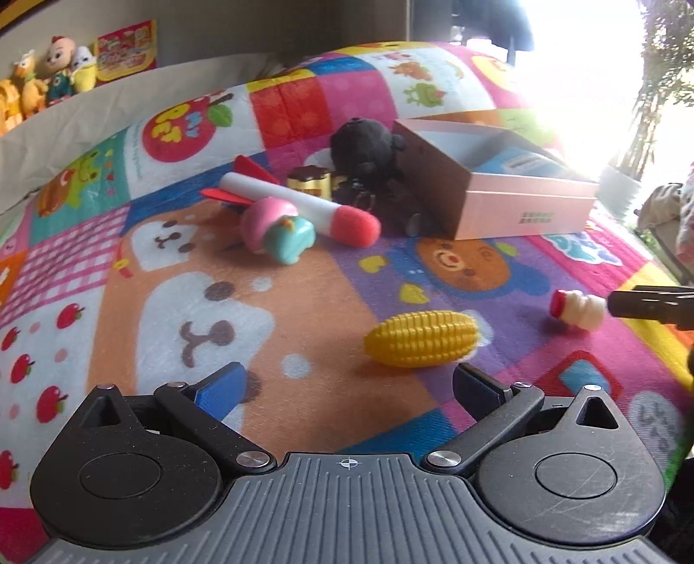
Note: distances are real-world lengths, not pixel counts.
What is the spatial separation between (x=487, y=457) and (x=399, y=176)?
13.83 inches

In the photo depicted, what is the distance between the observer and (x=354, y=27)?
748 millimetres

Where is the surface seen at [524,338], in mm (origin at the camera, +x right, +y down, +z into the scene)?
(122, 36, 200)

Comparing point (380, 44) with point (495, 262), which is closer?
point (495, 262)

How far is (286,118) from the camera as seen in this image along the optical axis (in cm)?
39.8

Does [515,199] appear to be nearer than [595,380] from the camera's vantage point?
No

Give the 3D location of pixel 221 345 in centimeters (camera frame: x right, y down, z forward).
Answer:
(-7.9, 3.7, 19.0)

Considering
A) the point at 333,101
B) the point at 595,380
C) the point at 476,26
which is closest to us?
the point at 595,380

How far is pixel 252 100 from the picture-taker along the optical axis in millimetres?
385

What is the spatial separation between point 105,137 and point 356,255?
1.008m

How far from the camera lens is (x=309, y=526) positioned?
0.044 metres

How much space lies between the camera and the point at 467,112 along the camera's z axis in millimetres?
458

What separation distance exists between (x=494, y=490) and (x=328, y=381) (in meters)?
0.131

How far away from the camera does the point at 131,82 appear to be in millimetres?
697

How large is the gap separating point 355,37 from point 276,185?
2.638ft

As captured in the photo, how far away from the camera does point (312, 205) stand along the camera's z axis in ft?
0.893

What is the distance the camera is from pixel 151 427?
3.06 inches

